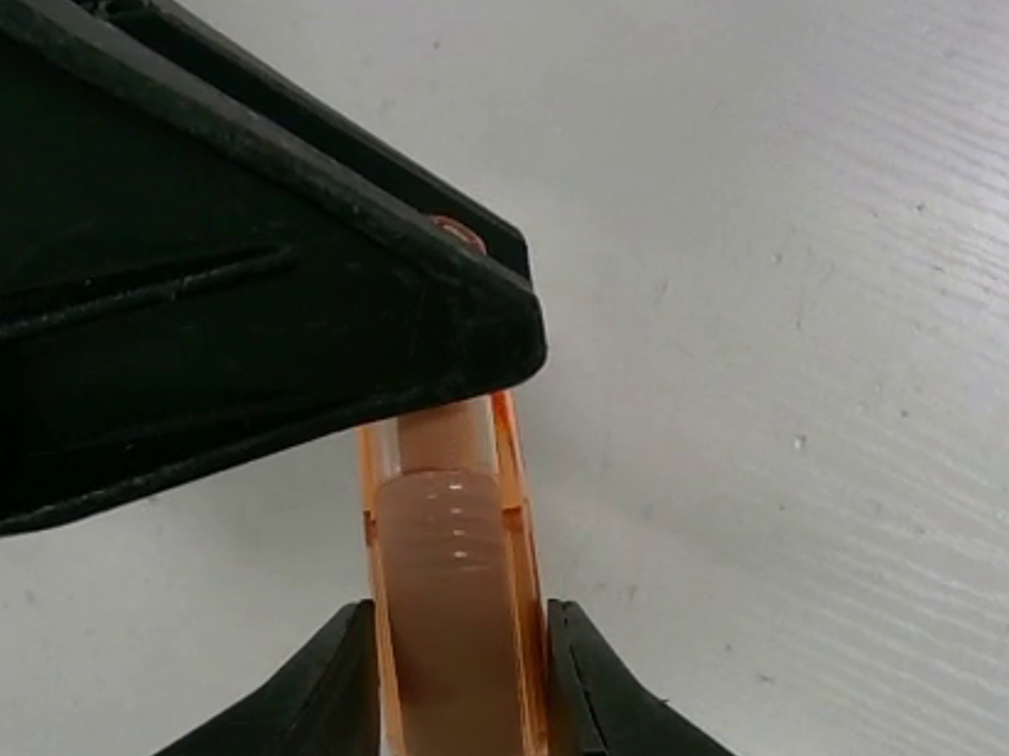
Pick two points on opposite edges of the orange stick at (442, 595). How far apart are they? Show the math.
Actual size: about 2.5 cm
Edge pixels: (373, 602), (539, 586)
Size in the image = sqrt((539 - 373)^2 + (602 - 586)^2) = 167 px
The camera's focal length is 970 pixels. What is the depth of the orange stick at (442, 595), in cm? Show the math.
Distance from the camera = focal length * actual size / size in the image = 970 * 2.5 / 167 = 14.5 cm
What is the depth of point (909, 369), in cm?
19.8
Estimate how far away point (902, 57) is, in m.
0.193
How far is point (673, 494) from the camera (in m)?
0.218
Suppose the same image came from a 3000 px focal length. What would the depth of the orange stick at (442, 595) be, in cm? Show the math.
Distance from the camera = focal length * actual size / size in the image = 3000 * 2.5 / 167 = 44.9 cm
